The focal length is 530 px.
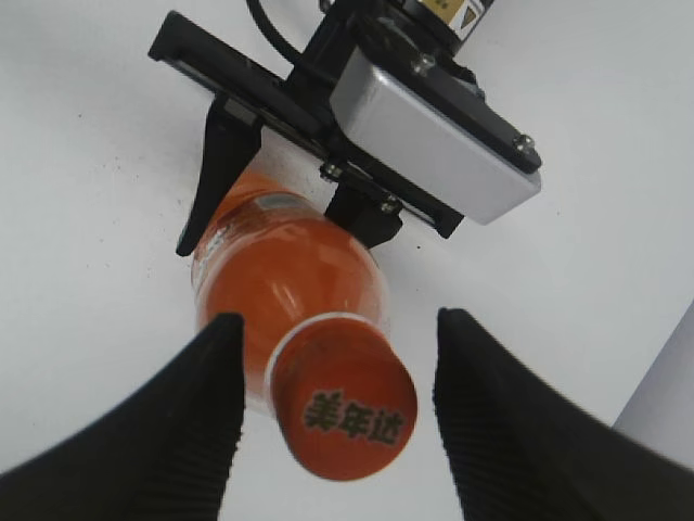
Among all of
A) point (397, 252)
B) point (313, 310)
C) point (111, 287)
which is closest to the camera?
point (313, 310)

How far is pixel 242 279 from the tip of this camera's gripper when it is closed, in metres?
0.038

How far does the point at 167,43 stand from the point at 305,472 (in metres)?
0.290

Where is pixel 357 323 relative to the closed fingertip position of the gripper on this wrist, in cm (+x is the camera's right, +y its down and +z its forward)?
(0.3, -0.8, -0.7)

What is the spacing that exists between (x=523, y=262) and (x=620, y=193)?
0.095m

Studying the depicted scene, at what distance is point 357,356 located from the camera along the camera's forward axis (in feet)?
0.343

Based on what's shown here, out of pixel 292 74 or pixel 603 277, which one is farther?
pixel 603 277

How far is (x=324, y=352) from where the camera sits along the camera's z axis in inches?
4.12

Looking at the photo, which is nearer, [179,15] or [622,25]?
[179,15]

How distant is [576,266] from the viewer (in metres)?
0.408

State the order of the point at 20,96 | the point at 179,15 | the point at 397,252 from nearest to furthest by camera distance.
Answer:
the point at 179,15 < the point at 20,96 < the point at 397,252

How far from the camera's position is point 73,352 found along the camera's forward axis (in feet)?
1.020

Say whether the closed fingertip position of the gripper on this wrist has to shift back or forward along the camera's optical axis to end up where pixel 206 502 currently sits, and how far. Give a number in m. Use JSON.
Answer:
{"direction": "back", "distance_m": 0.030}

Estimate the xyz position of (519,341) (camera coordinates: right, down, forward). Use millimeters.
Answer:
(129, 76, 405)

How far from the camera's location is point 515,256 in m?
0.391

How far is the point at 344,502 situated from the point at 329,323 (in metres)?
0.319

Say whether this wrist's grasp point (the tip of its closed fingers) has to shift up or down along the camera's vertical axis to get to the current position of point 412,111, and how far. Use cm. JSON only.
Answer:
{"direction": "up", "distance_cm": 6.2}

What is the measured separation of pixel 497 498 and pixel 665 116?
0.411m

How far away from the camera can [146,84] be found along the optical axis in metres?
0.296

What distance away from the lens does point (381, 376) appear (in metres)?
0.105

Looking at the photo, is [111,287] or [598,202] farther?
[598,202]

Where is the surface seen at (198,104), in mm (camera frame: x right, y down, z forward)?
(-86, -78, 305)

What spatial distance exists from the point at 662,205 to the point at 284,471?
1.141 ft

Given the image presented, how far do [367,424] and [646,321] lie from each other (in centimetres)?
41.2

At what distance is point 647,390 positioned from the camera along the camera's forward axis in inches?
18.69

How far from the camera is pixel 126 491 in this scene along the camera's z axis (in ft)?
0.200

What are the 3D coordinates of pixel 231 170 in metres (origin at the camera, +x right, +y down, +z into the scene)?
(-0.049, -0.029, 0.222)
